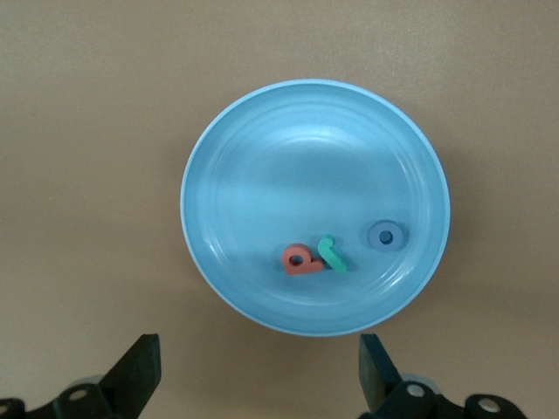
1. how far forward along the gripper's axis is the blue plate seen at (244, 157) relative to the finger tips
107 mm along the approach axis.
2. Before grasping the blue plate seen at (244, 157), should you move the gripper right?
Nope
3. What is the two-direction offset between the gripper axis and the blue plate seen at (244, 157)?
Shift 19 mm left and 96 mm up.
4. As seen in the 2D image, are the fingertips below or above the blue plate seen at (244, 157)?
The fingertips appear below the blue plate seen at (244, 157) in the 2D image.
